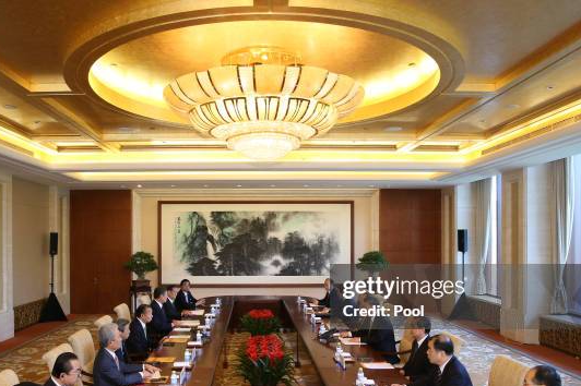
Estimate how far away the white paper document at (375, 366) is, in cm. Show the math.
Opposite edges: (360, 365), (393, 365)
Real size ≈ 31.5 cm
Apparent size = 393 − 360 = 33 px
Focal length ≈ 510 px
Distance = focal length × real size / apparent size = 510 × 31.5 / 33 = 486.8 cm
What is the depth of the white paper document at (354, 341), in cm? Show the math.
Opposite edges: (341, 343), (365, 343)
Real size ≈ 29.2 cm
Apparent size = 365 − 341 = 24 px
Distance = focal length × real size / apparent size = 510 × 29.2 / 24 = 620.5 cm
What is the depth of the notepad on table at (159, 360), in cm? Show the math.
Opposite edges: (146, 359), (175, 359)
Real size ≈ 29.0 cm
Apparent size = 175 − 146 = 29 px
Distance = focal length × real size / apparent size = 510 × 29.0 / 29 = 510.0 cm
